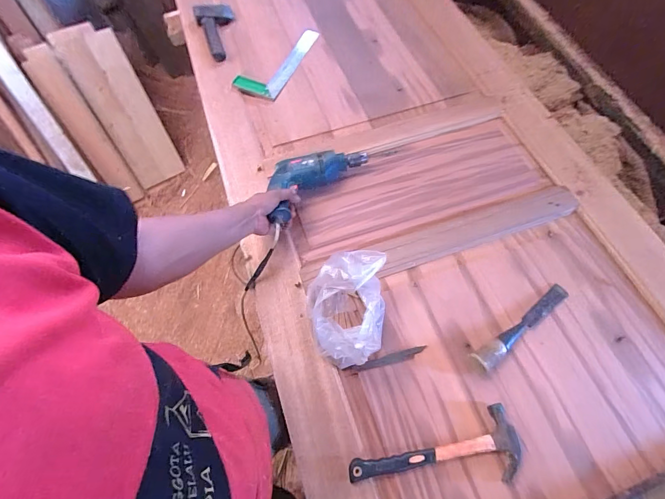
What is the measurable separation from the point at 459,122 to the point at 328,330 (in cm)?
66.7

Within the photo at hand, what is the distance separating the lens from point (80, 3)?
161.2 cm

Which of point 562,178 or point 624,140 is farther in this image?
point 624,140

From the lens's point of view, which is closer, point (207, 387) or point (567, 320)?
point (207, 387)

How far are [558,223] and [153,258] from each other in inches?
31.49

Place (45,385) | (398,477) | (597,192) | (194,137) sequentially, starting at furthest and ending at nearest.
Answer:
(194,137), (597,192), (398,477), (45,385)

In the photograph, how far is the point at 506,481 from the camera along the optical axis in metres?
0.556

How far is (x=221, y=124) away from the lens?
943 millimetres

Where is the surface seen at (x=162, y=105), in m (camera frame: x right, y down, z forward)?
(-1.079, -0.914, 2.274)

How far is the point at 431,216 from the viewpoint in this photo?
795 millimetres

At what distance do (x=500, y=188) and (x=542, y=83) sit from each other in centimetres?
64.3

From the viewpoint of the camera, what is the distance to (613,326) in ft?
2.251

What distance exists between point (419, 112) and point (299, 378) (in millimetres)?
737

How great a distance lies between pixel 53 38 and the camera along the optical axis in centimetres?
154.1

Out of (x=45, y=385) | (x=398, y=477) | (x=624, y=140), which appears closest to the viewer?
(x=45, y=385)

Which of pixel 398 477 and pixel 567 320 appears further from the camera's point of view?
pixel 567 320

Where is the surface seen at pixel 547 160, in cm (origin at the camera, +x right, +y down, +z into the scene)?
(52.6, -21.7, 87.6)

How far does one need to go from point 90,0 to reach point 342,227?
2.420 m

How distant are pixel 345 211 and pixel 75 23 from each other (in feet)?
5.490

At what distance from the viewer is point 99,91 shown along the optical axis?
166.1cm

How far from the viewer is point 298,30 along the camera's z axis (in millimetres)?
1238

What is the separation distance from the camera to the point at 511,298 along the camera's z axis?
70.0 cm

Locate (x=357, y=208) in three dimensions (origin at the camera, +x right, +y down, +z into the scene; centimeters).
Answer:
(5.5, -9.2, 80.1)
